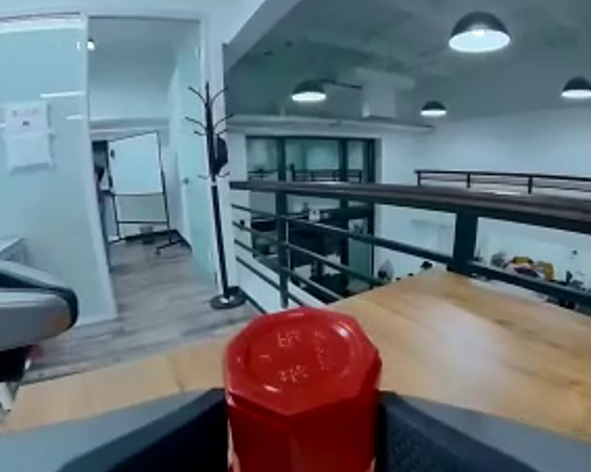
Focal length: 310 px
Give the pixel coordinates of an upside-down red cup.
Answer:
[305, 429]
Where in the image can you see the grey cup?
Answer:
Can't see any grey cup
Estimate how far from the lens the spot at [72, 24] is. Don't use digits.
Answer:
Six feet
